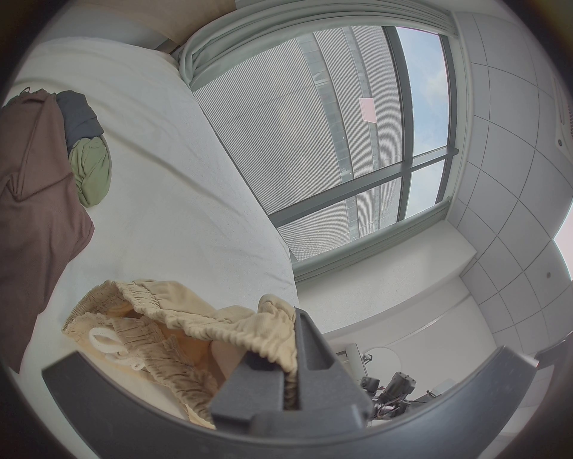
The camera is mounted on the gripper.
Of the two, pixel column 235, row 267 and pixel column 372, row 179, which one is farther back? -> Looks like pixel column 372, row 179.
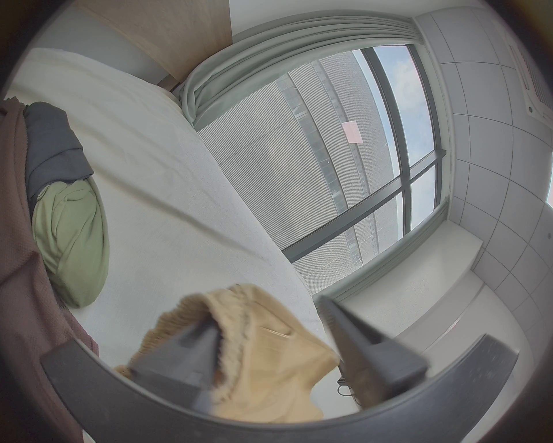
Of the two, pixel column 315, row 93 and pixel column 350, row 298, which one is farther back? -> Looks like pixel column 350, row 298.
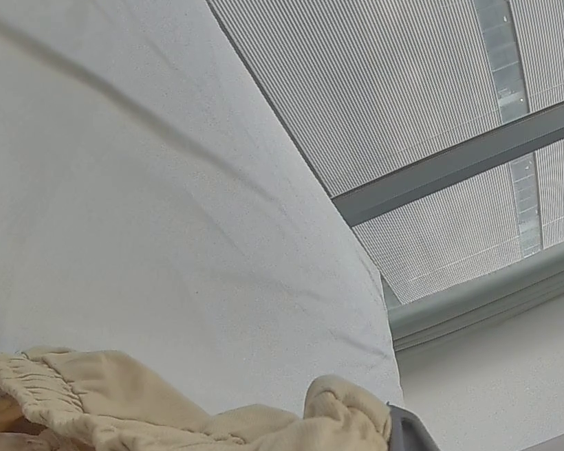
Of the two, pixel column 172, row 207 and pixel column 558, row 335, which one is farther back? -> Looks like pixel column 558, row 335.
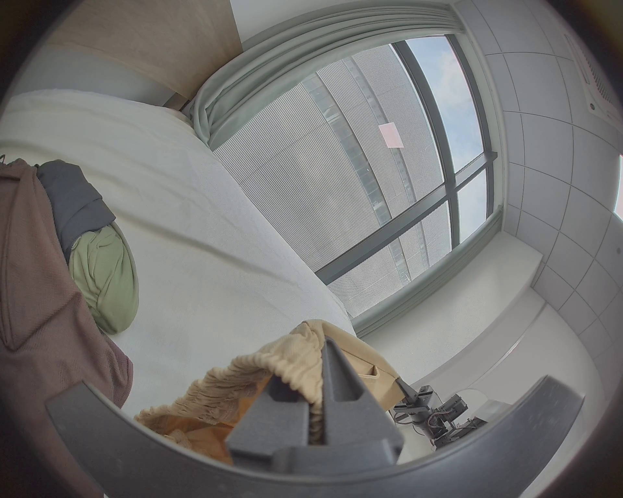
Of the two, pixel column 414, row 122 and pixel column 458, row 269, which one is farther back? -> Looks like pixel column 458, row 269.
